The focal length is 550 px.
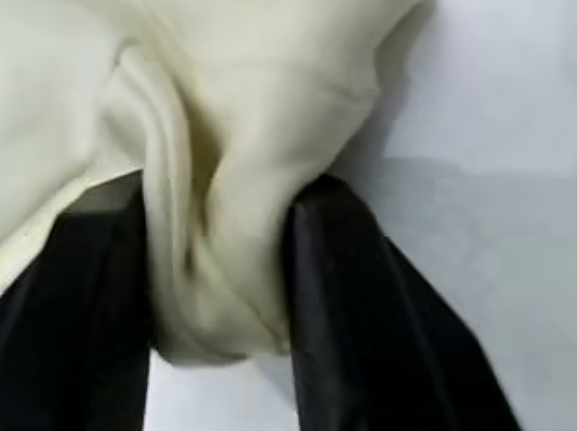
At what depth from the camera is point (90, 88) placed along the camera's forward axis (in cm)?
9.4

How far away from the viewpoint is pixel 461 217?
90 millimetres

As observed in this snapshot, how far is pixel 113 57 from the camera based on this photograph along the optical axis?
0.297 feet

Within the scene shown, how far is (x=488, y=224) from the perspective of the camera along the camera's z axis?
89mm

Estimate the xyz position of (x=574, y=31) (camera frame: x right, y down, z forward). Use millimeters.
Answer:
(43, -28, 84)

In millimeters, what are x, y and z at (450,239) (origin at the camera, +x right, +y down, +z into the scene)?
(26, 4, 91)

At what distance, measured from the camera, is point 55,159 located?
0.339ft

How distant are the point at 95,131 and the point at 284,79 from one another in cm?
4.0

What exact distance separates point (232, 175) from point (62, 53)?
1.77 inches

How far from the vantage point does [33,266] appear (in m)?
0.066

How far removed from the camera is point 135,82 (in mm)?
82

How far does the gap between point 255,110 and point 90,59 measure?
0.037 m

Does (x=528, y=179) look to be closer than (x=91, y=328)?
No

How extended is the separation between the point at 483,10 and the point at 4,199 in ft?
0.314

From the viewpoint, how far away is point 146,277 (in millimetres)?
75

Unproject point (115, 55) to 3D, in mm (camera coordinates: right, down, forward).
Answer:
(-29, -27, 90)

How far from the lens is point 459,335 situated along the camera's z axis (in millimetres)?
64

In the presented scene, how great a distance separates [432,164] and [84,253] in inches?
2.20
